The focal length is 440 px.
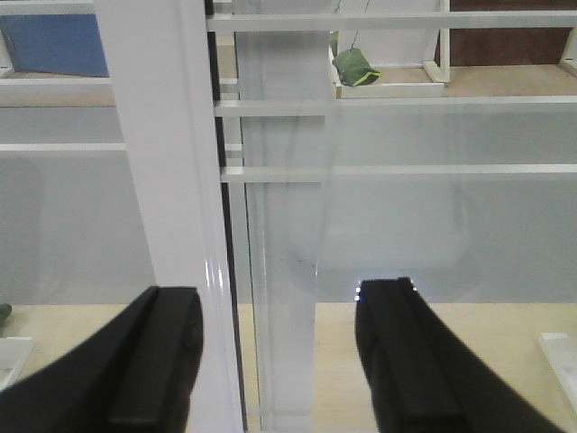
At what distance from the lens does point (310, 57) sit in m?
0.39

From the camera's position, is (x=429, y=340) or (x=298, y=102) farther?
(x=298, y=102)

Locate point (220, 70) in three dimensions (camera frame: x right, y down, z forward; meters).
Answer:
(-0.049, -0.104, 0.367)

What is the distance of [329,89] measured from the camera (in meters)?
0.39

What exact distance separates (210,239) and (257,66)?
17.4cm

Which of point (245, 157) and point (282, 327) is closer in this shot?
point (245, 157)

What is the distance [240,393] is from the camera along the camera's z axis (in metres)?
0.58

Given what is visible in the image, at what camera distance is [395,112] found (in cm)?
38.8

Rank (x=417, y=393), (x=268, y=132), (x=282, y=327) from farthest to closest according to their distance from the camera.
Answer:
(x=282, y=327)
(x=268, y=132)
(x=417, y=393)

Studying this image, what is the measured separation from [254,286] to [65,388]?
1.332 ft

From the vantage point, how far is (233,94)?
1.145 feet

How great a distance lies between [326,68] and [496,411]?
0.35 meters

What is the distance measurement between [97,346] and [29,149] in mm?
378

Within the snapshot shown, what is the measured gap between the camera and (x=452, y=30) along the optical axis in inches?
13.30

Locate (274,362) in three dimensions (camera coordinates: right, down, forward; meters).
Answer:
(-0.007, 0.196, 0.536)

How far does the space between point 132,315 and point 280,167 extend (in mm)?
296

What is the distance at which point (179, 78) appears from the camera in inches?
14.02

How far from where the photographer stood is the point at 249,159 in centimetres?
37.8

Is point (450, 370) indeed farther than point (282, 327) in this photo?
No

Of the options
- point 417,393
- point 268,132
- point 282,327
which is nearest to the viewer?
point 417,393

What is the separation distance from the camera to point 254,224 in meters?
0.42

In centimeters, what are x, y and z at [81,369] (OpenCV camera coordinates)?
(-3.5, 3.0, 7.9)

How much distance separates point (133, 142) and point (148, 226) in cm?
8.9
